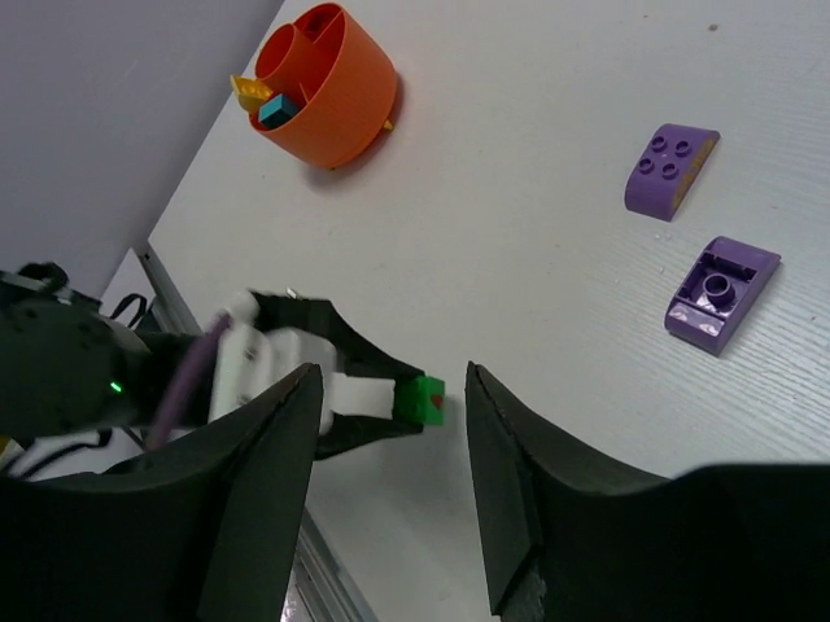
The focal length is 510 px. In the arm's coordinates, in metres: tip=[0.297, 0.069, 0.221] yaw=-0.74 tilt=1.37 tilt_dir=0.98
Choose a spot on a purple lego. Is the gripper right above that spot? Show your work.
Purple lego: pixel (667, 169)
Spot straight below the gripper: (614, 464)
Offset right in the picture ≈ 0.068 m
Offset up in the picture ≈ 0.172 m
Picture right, in the arm's axes = (cos(yaw), sin(yaw)) = (cos(-0.74), sin(-0.74)) = (0.738, -0.674)
Picture up, in the arm's axes = (-sin(yaw), cos(yaw)) = (0.674, 0.738)
Move = offset right · picture right + offset up · picture up = 0.068 · (0.738, -0.674) + 0.172 · (0.674, 0.738) = (0.166, 0.081) m
Goal = tip + move = (0.297, 0.069) + (0.166, 0.081) = (0.463, 0.150) m
Distance to move = √(0.166² + 0.081²) = 0.185 m
Lined up (within 0.02 m)? 0.185 ≥ 0.02, so no
